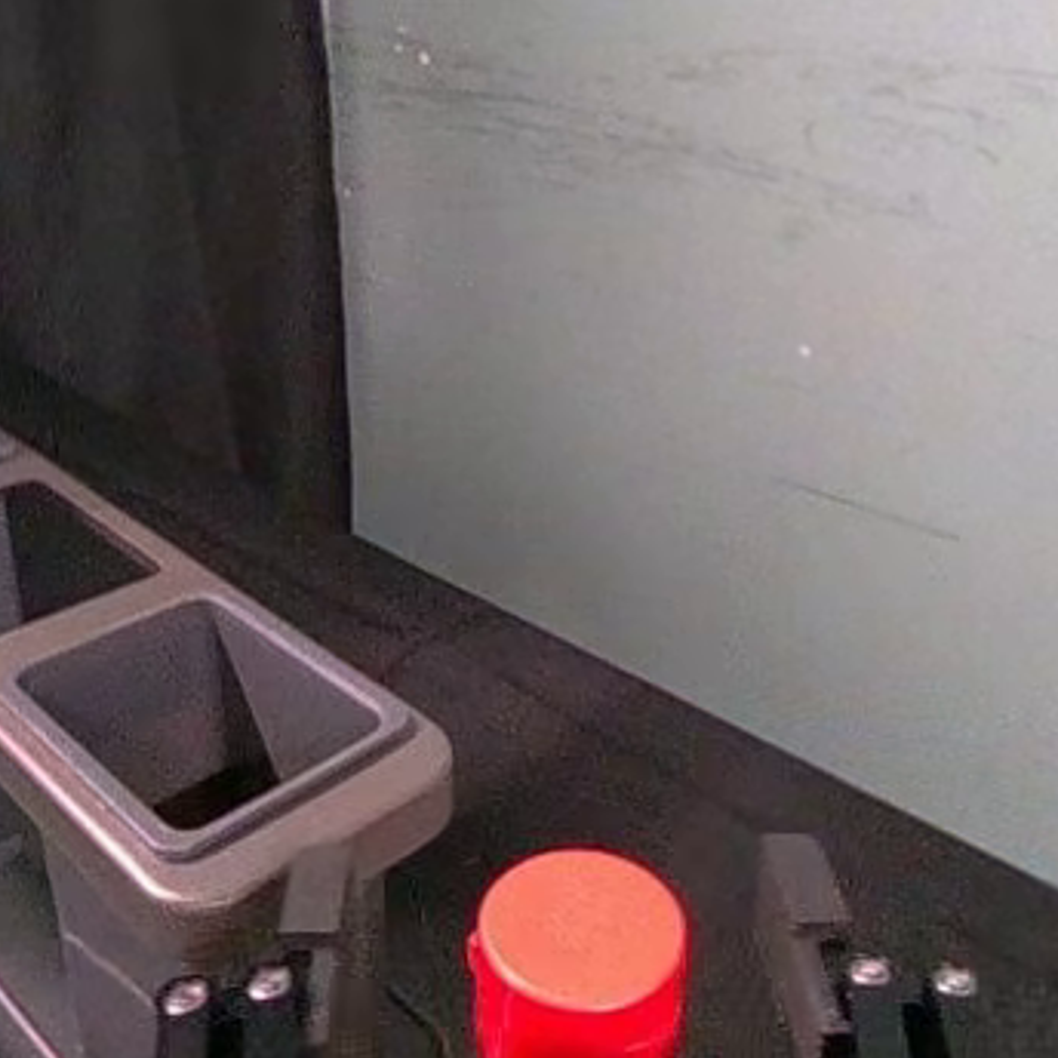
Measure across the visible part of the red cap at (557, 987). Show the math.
True size ≈ 2.8 cm
Opposite edges: (475, 987), (684, 987)
Size in the image = 684 - 475 = 209 px
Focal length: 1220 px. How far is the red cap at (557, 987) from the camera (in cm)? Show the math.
Depth = focal length · true size / size in the image = 1220 · 2.8 / 209 = 16.3 cm
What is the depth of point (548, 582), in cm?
95.5
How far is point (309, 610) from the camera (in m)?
0.537
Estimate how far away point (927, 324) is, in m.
0.679
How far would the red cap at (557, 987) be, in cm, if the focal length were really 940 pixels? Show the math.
Depth = focal length · true size / size in the image = 940 · 2.8 / 209 = 12.6 cm
